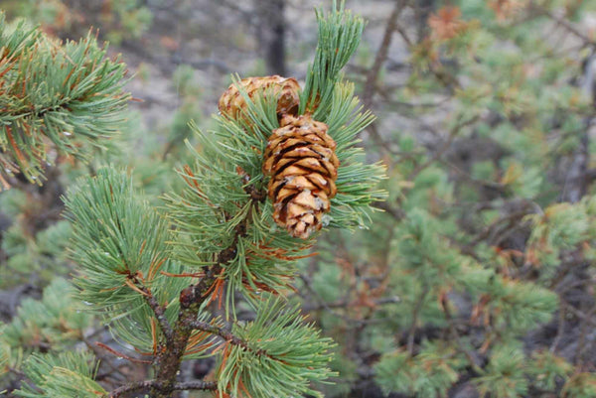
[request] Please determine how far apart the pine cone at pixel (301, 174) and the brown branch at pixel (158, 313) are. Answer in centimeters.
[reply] approx 14.0 centimeters
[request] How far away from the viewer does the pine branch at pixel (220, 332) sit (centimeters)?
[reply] Roughly 44.7 centimeters.
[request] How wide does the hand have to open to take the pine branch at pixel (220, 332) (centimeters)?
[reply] The pine branch at pixel (220, 332): about 0.6 centimeters.
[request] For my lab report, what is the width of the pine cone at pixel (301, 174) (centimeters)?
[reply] The pine cone at pixel (301, 174): about 4.0 centimeters.
